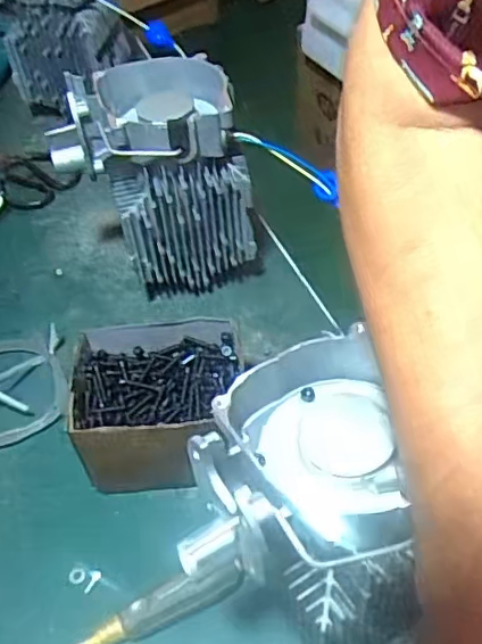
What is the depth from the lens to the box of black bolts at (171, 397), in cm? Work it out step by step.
Opposite edges: (72, 368), (244, 368)
Physical size across the view ≈ 14.2 cm
Apparent size = 244 - 72 = 172 px
Focal length ≈ 670 px
Distance = focal length · physical size / apparent size = 670 · 14.2 / 172 = 55.3 cm
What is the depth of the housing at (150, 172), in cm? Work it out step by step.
Opposite edges: (130, 62), (175, 294)
Physical size across the view ≈ 22.5 cm
Apparent size = √((175 - 130)² + (294 - 62)²) = 236 px
Distance = focal length · physical size / apparent size = 670 · 22.5 / 236 = 63.9 cm
